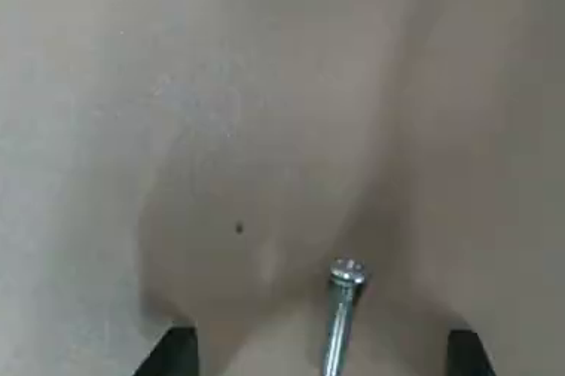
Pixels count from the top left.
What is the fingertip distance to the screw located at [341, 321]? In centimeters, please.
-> 1.3 cm
